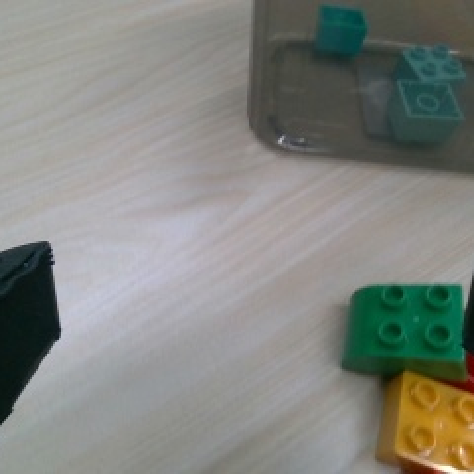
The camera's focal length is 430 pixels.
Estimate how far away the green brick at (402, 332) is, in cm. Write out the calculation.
True size ≈ 3.2 cm
Opposite edges: (402, 285), (402, 368)
Size in pixels = 368 - 285 = 83 px
Depth = focal length * true size / size in pixels = 430 * 3.2 / 83 = 16.6 cm
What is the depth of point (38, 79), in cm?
28.3
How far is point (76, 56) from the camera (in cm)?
29.9
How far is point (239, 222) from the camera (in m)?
0.227
